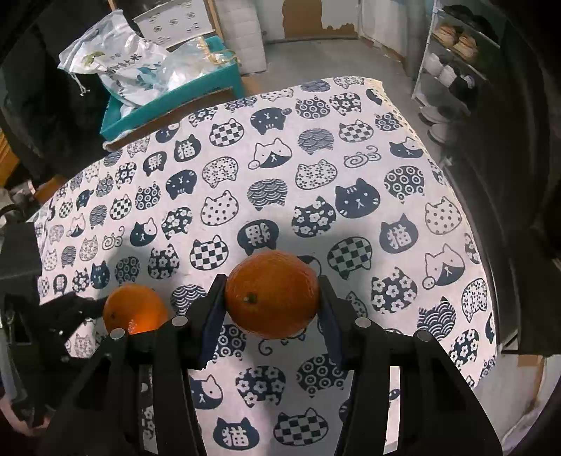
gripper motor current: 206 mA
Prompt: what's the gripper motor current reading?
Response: 206 mA

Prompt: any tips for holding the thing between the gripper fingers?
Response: Grip gently so it doesn't get squashed

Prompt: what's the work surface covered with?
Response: A white cloth printed with dark patterned cat shapes covers it.

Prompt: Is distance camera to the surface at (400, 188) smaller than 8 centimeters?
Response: No

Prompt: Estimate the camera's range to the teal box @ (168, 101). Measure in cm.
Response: The depth is 36.3 centimeters.

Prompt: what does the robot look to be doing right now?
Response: It seems to be gripping or about to grip a round orange fruit between its black fingers.

